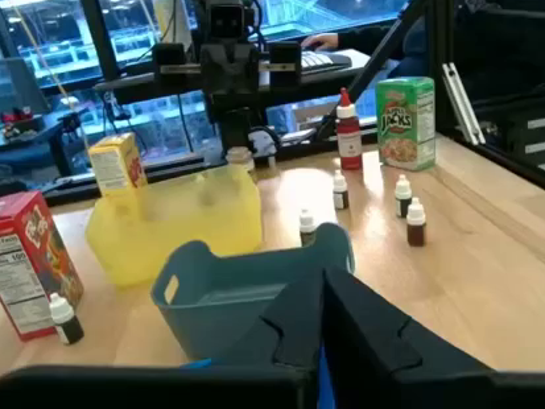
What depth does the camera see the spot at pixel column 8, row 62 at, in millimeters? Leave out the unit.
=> 2577
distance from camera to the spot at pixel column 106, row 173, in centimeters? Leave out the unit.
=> 54.5
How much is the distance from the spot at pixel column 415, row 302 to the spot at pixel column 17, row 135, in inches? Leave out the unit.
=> 80.4
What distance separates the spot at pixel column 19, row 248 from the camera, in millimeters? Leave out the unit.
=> 365
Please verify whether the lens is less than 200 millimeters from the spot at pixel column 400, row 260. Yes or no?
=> no
